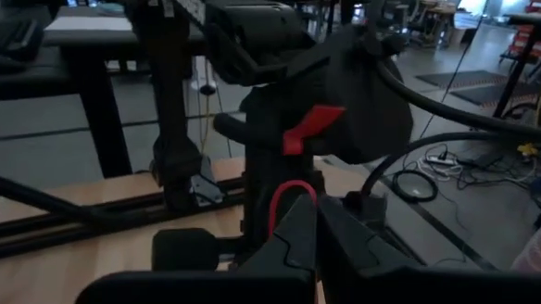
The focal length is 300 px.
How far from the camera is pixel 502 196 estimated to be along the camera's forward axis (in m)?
1.88

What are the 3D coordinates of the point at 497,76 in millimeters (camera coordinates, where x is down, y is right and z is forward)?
(-1067, 3213, 4107)

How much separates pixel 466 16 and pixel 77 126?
6.08m

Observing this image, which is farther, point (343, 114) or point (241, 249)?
point (241, 249)

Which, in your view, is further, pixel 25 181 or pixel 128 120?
pixel 128 120

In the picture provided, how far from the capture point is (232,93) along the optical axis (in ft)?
10.69

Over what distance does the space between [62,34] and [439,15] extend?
19.894 ft

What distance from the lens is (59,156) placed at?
205.1 centimetres

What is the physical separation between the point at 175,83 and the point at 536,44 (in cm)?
319.3

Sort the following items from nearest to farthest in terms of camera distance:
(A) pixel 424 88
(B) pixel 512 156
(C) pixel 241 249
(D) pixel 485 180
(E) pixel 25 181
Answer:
(C) pixel 241 249
(E) pixel 25 181
(D) pixel 485 180
(B) pixel 512 156
(A) pixel 424 88

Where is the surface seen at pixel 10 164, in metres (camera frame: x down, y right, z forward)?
(0.081, -1.645, 1.956)

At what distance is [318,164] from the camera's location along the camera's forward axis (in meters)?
0.74

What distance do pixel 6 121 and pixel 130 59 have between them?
2.36 m

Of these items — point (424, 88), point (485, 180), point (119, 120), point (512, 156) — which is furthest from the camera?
point (424, 88)

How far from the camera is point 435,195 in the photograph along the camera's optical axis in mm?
1860

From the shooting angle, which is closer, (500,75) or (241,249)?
(241,249)

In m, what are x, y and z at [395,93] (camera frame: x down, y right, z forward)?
(-0.034, 0.071, 0.170)

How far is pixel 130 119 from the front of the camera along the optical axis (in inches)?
100.36

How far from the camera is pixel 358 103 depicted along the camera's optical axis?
16.2 cm

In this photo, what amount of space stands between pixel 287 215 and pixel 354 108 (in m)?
0.09

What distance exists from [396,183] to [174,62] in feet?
5.94

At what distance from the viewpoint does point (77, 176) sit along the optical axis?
1876mm

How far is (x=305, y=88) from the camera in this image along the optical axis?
179 millimetres
